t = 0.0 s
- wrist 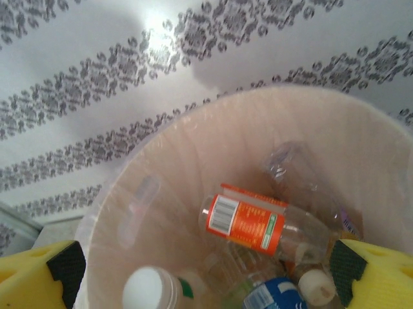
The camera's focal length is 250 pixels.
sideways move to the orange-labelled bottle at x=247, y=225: Right 4 centimetres
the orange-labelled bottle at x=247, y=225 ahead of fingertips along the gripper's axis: 13 centimetres
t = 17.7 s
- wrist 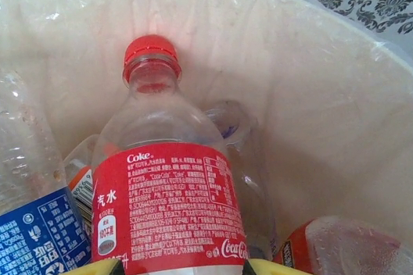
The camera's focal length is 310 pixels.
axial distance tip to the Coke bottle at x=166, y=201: 2 centimetres
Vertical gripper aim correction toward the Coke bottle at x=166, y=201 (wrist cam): Up
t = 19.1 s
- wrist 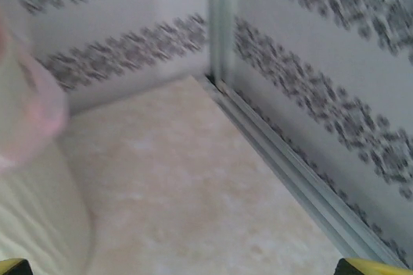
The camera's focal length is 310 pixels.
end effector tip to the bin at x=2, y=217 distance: 16 centimetres
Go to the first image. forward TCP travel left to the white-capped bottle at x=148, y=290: 6 centimetres
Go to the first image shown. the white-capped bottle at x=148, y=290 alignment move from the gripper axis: Left 4 centimetres / down 10 centimetres
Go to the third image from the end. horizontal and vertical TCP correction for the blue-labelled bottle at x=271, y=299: Right 6 centimetres / down 16 centimetres
